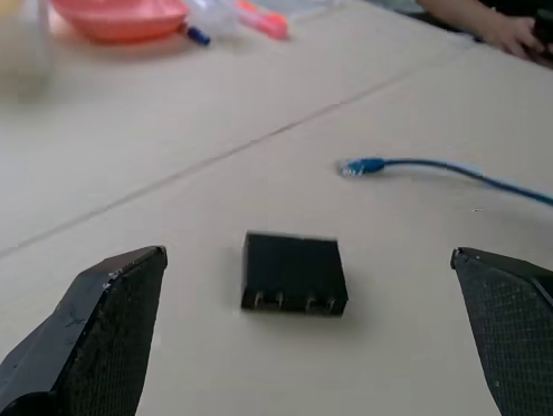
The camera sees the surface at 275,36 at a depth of 21.2 inches.
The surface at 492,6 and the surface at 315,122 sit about 26.9 inches from each other.
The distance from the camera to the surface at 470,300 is 3.7 inches.
